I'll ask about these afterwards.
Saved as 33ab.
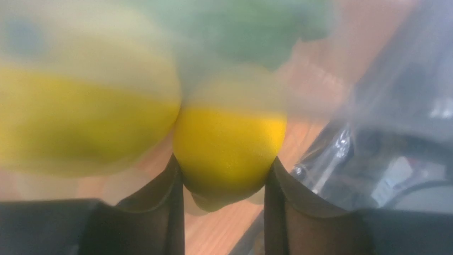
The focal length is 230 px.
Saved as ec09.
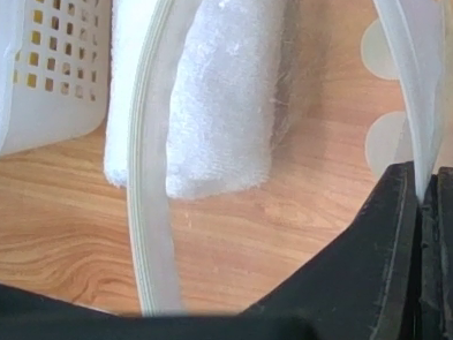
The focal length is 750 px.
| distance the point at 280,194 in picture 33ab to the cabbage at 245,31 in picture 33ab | 160 millimetres |
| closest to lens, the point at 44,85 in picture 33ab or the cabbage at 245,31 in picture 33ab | The point at 44,85 in picture 33ab |
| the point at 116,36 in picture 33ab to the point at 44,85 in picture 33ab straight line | 58 millimetres |
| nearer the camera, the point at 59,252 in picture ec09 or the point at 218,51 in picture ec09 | The point at 218,51 in picture ec09 |
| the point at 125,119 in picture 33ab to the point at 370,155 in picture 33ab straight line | 291 millimetres |
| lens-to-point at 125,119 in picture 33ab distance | 173 millimetres |
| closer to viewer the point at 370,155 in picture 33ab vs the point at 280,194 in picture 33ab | The point at 280,194 in picture 33ab |
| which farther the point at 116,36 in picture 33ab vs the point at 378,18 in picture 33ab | The point at 378,18 in picture 33ab |
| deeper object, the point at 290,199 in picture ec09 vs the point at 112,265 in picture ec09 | The point at 112,265 in picture ec09 |
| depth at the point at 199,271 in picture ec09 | 420 millimetres |
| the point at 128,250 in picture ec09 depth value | 449 millimetres |
